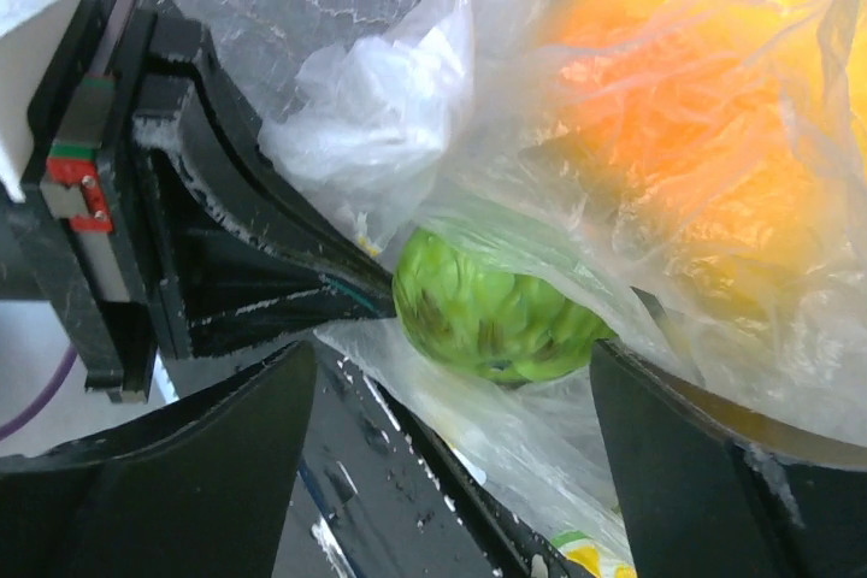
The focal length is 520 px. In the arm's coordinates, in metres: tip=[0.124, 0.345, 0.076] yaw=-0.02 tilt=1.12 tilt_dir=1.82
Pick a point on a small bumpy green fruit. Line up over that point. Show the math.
Small bumpy green fruit: at (491, 316)
Spot straight below the gripper: (476, 353)
Gap right in the picture ≈ 0.008 m
Gap up in the picture ≈ 0.010 m
Picture right, in the arm's axes = (cos(yaw), sin(yaw)) = (cos(-0.02), sin(-0.02)) = (1.000, -0.020)
Picture up, in the arm's axes = (-sin(yaw), cos(yaw)) = (0.020, 1.000)
Move = gap right × picture right + gap up × picture up = 0.008 × (1.000, -0.020) + 0.010 × (0.020, 1.000) = (0.008, 0.010) m
Goal = tip + move = (0.124, 0.345) + (0.008, 0.010) = (0.132, 0.355) m
Distance to move = √(0.008² + 0.010²) = 0.013 m
Already lined up (within 0.02 m)? 0.013 < 0.02, so yes
